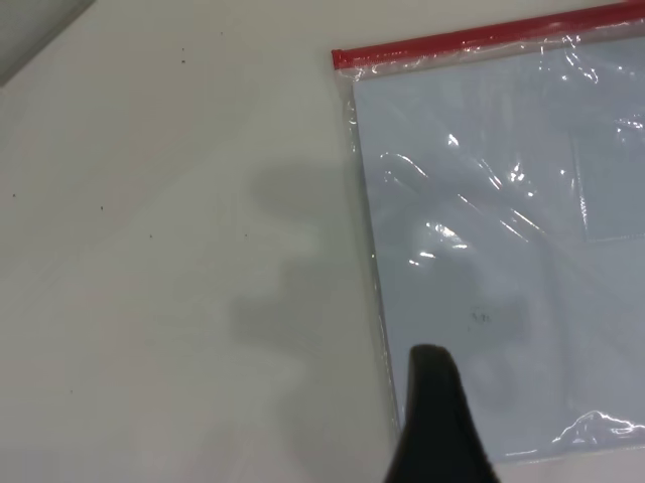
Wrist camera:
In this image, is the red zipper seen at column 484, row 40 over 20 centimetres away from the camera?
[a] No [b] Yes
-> b
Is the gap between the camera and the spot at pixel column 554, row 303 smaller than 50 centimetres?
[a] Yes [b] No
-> a
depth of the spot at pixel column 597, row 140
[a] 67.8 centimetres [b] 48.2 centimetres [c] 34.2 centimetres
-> c
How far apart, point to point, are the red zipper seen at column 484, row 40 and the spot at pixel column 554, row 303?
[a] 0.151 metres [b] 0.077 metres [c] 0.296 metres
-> a
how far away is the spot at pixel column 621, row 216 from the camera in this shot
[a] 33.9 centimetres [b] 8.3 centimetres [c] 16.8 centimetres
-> a
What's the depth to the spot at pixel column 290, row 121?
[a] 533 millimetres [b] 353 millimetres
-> b
